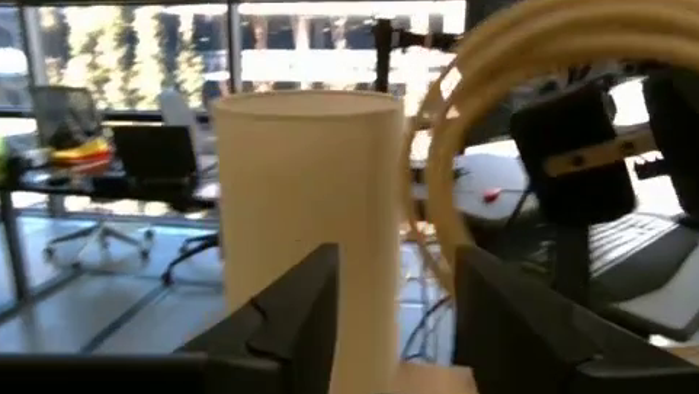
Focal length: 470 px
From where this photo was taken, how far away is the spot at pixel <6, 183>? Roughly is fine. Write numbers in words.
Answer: Eighty inches.
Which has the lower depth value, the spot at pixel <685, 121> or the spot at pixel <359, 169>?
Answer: The spot at pixel <685, 121>.
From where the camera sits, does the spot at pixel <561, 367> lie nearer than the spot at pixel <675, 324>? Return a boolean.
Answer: True
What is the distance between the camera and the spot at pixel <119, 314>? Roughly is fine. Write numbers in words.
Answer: Ninety-nine inches.
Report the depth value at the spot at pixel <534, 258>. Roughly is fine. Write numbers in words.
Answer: Thirty-five inches.
